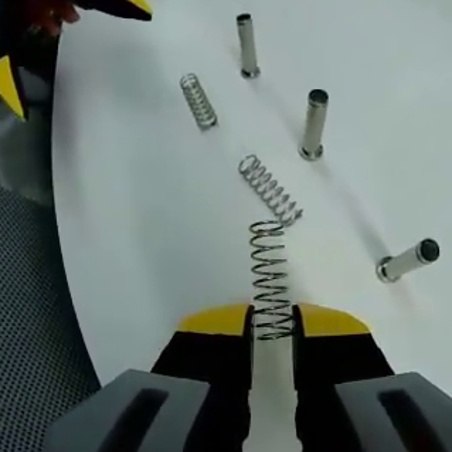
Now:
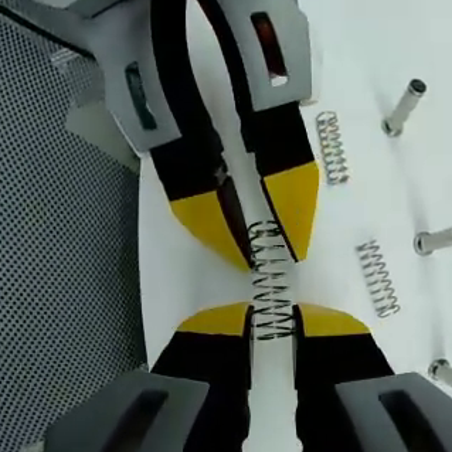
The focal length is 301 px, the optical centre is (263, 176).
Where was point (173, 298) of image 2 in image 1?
[94, 274]
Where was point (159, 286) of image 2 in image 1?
[81, 268]
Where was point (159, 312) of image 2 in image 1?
[85, 292]
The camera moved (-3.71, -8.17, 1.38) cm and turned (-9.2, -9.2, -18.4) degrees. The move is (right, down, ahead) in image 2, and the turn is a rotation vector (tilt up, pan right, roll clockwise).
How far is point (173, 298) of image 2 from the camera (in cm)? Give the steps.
Same point in image 1: (94, 274)
Lens distortion: too large to triangulate
Estimated depth ≈ 18.8 cm
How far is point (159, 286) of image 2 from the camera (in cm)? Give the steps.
Same point in image 1: (81, 268)
Lens distortion: too large to triangulate
Estimated depth ≈ 19.1 cm
